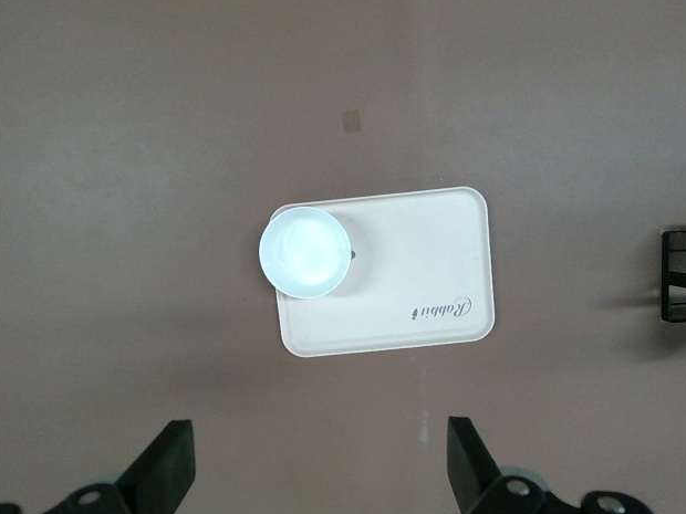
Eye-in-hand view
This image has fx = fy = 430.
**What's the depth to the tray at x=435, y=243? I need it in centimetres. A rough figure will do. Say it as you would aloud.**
Sixty centimetres

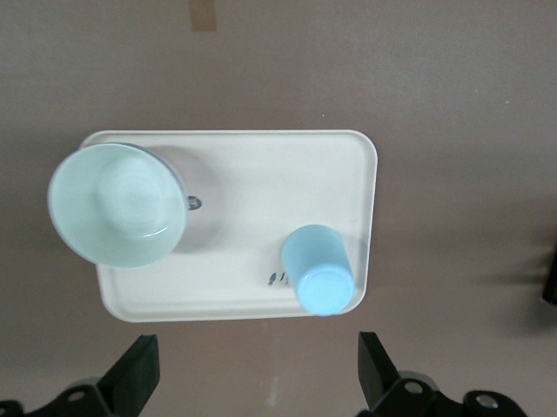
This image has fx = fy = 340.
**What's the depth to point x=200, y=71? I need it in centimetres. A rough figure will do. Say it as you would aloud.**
Thirty-three centimetres

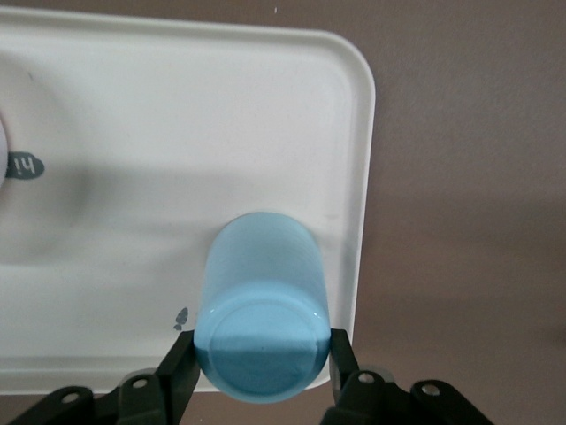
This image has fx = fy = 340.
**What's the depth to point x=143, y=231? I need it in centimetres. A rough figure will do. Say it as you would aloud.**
Twenty-one centimetres

